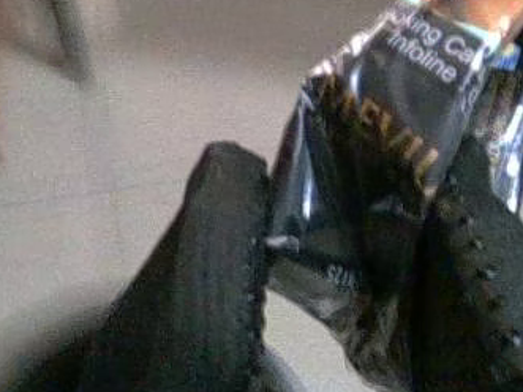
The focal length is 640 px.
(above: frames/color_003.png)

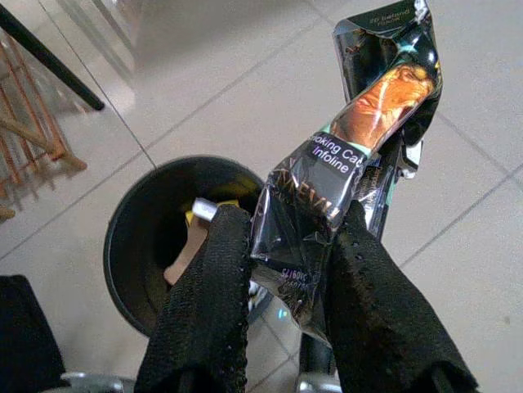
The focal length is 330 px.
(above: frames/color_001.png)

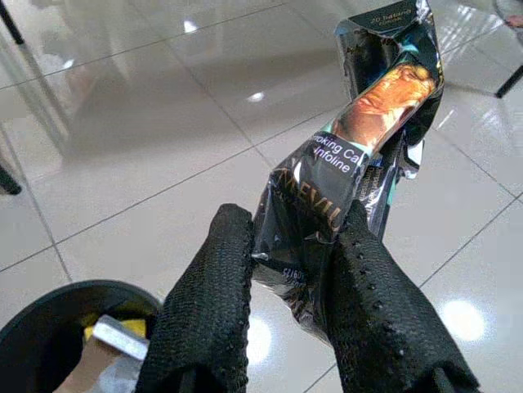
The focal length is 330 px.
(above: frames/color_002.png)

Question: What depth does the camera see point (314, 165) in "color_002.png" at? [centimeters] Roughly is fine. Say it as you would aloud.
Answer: eight centimetres

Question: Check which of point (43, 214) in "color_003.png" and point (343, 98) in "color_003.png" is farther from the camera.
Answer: point (43, 214) in "color_003.png"

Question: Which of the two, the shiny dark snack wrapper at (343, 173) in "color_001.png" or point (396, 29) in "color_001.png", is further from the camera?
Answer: point (396, 29) in "color_001.png"

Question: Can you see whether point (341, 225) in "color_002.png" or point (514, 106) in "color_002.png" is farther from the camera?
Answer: point (514, 106) in "color_002.png"

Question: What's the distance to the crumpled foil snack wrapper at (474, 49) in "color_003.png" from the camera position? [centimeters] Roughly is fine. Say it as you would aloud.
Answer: seven centimetres

